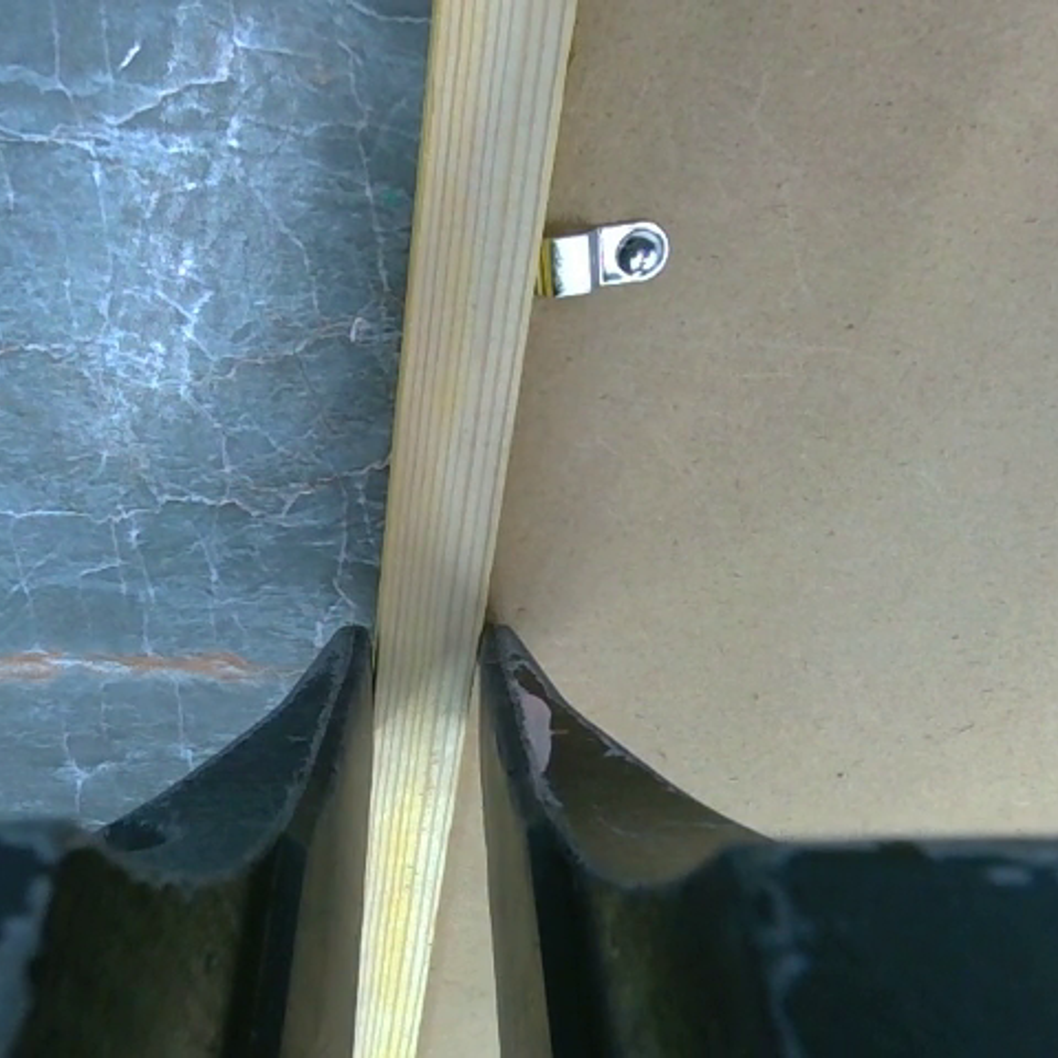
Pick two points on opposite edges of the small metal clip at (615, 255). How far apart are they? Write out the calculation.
Real size ~ 1.8 cm
Opposite edges: (535, 273), (667, 244)
Size in pixels = sqrt((667 - 535)**2 + (273 - 244)**2) = 135 px
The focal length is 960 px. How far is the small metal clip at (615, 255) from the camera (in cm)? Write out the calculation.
Depth = focal length * real size / size in pixels = 960 * 1.8 / 135 = 12.8 cm
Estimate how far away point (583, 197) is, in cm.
12.4
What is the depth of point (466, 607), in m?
0.144
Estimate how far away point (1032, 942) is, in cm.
3.2
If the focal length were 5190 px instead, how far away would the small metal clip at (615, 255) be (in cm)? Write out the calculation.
Depth = focal length * real size / size in pixels = 5190 * 1.8 / 135 = 69.2 cm
